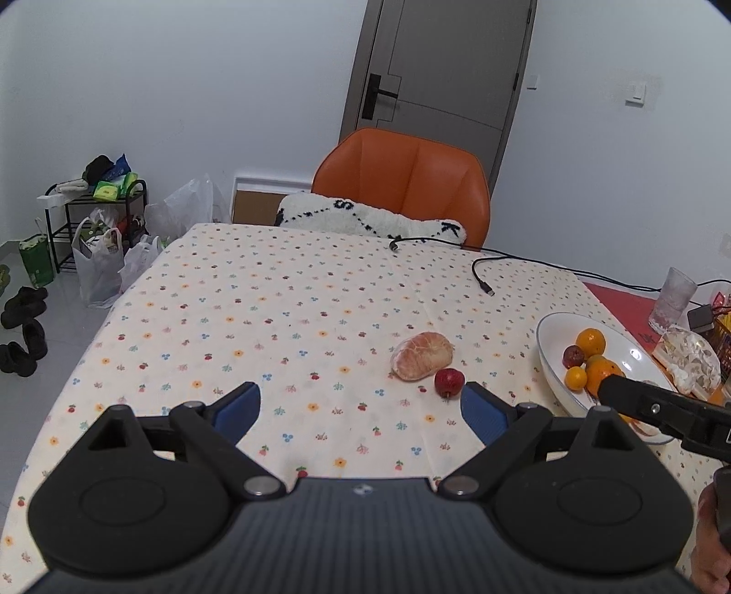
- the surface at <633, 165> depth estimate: 32.4 in.
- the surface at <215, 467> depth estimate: 2.6 in.
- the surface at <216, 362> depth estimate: 10.1 in.
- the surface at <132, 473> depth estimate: 2.1 in.
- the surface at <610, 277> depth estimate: 38.1 in.
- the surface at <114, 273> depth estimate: 50.0 in.
